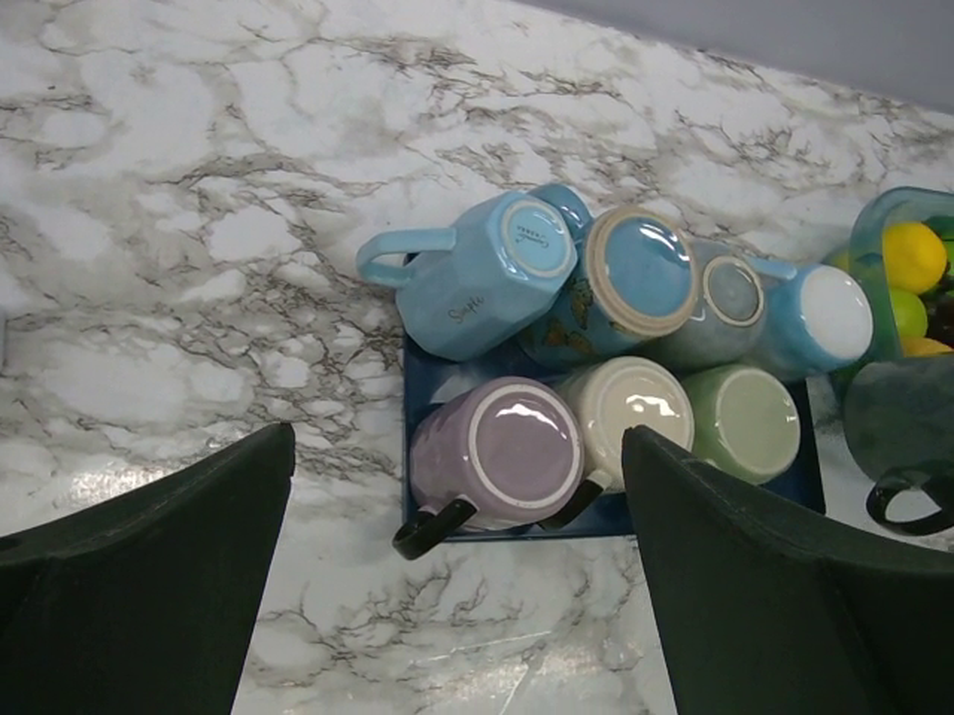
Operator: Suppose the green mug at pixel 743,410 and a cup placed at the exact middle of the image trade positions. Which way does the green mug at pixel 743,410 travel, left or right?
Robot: left
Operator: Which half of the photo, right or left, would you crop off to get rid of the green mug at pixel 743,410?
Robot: right
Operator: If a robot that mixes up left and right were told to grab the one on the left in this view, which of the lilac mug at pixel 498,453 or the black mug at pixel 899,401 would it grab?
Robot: the black mug
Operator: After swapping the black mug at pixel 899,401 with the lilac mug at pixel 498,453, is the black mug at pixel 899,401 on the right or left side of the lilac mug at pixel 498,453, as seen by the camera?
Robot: left
